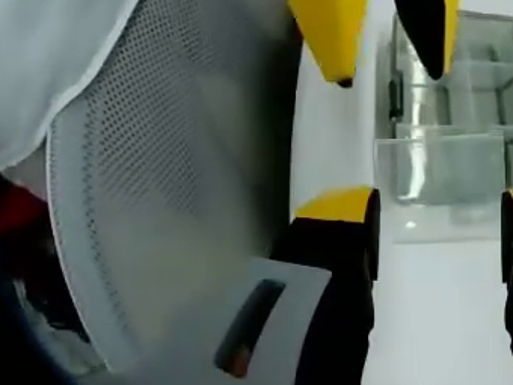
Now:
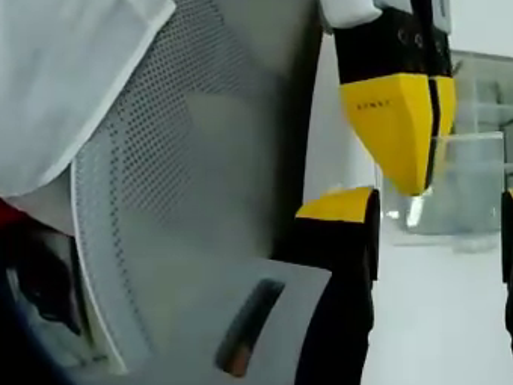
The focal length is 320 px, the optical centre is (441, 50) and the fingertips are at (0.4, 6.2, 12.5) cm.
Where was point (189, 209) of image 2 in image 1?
[174, 192]
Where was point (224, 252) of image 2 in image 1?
[212, 244]
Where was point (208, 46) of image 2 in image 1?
[199, 9]
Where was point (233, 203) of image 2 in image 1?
[220, 189]
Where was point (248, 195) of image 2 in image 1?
[236, 181]
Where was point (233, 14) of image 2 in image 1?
out of view
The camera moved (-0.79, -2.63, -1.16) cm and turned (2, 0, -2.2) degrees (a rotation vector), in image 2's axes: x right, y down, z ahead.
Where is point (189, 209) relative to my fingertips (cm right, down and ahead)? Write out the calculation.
Same point in image 1: (174, 192)
Lens distortion: too large to triangulate
Estimated depth ~ 13.3 cm
Right of the camera ~ -15.6 cm
Down from the camera ~ 9.8 cm
From the fingertips = (right, down, depth) - fingertips = (-15.6, 9.8, 13.3) - (0.4, 6.2, 12.5) = (-16.0, 3.6, 0.8) cm
Is that point where the fingertips would close? no
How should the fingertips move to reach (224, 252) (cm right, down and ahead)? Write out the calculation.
Same point in image 1: (212, 244)
Lens distortion: too large to triangulate
Estimated depth ~ 14.4 cm
Right of the camera ~ -14.6 cm
Down from the camera ~ 13.6 cm
From the fingertips = (right, down, depth) - fingertips = (-14.6, 13.6, 14.4) - (0.4, 6.2, 12.5) = (-15.0, 7.4, 1.9) cm
Is that point where the fingertips would close? no
